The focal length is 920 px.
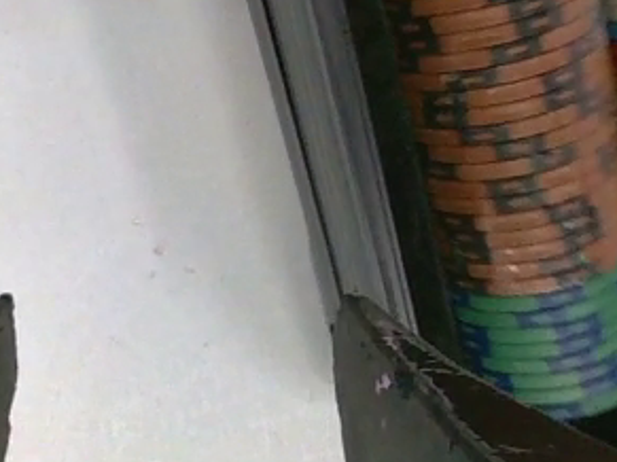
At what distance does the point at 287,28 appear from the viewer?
6.29 inches

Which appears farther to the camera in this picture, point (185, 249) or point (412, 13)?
point (185, 249)

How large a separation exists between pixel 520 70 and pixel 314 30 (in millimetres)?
37

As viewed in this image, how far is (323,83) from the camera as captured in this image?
0.493 ft

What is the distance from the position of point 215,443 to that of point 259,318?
0.107ft

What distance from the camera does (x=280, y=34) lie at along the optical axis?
166mm

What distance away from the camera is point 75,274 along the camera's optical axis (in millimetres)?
191

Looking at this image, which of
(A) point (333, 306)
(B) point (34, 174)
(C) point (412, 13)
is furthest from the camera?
(A) point (333, 306)

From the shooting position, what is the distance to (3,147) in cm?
17.8

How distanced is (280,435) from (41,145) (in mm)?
90

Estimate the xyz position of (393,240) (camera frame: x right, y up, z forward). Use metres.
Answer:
(0.014, -0.002, 0.159)

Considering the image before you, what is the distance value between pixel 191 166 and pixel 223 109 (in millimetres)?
14

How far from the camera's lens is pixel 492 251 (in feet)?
0.565

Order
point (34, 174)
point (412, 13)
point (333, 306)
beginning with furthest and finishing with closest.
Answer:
point (333, 306), point (34, 174), point (412, 13)

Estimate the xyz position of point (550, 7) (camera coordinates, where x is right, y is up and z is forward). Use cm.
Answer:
(3.9, 3.7, 15.6)

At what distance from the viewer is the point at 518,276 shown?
0.173 meters

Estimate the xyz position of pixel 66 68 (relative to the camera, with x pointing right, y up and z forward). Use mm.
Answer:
(-49, 33, 177)

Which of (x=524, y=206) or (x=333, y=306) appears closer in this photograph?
(x=524, y=206)

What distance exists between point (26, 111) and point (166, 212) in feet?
0.120

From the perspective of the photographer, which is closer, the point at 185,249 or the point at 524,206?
the point at 524,206

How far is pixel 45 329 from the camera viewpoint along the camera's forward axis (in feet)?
0.632

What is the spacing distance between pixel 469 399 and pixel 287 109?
104 millimetres

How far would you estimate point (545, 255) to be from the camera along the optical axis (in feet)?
0.561
